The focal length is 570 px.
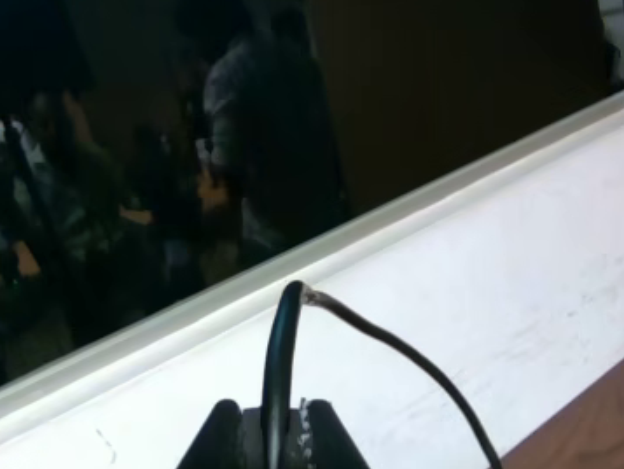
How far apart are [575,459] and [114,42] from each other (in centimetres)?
73.2

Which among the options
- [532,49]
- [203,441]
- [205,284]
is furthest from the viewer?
[532,49]

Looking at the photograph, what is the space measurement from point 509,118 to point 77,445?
2.139 ft

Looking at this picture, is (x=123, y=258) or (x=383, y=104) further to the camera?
(x=383, y=104)

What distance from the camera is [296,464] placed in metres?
0.078

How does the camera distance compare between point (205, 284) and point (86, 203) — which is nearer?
point (86, 203)

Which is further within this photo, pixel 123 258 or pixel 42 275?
pixel 123 258

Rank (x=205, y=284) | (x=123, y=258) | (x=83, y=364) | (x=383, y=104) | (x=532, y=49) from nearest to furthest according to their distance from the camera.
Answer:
(x=83, y=364)
(x=123, y=258)
(x=205, y=284)
(x=383, y=104)
(x=532, y=49)

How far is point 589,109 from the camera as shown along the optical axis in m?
0.842

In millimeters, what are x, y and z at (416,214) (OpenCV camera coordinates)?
(116, -23, 648)

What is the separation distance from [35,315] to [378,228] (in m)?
0.358

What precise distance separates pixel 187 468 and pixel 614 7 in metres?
0.990

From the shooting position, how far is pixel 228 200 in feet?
1.902

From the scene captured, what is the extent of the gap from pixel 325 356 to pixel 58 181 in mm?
316

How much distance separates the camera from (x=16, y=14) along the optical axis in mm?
460

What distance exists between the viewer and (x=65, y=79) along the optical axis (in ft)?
1.595

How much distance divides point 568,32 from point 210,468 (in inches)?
35.44

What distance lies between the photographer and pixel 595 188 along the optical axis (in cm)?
81.2

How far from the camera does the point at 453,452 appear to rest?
72.4 centimetres

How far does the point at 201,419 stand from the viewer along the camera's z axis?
532mm

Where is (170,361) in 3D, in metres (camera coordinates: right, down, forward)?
(-0.130, 0.115, 0.511)

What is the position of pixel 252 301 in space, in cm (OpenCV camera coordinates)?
(-6.0, 6.6, 55.6)

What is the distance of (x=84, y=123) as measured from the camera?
0.498 metres
